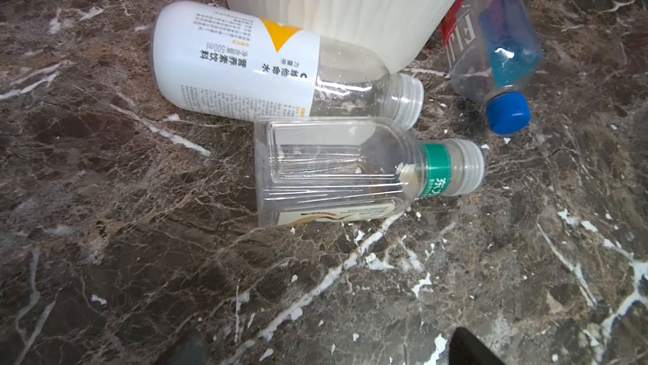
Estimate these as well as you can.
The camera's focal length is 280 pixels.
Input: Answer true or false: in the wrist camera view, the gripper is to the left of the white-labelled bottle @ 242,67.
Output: false
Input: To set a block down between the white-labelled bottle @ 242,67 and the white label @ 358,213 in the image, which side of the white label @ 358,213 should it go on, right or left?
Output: left
